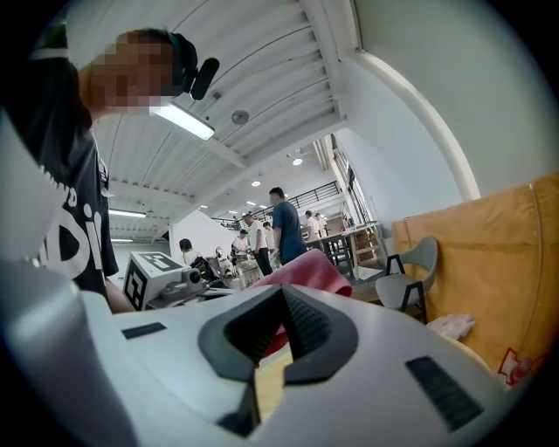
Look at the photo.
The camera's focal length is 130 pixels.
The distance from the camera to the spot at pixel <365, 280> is 5.4 ft.
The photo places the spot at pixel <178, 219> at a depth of 11.3 ft.
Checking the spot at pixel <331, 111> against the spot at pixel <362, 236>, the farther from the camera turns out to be the spot at pixel <362, 236>.
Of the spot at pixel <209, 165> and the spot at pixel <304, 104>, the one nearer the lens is the spot at pixel <304, 104>.
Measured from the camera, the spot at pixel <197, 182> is 8.7 ft away.
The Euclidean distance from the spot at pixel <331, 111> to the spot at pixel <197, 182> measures 10.1 ft.
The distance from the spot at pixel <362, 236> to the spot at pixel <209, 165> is 11.9 ft.
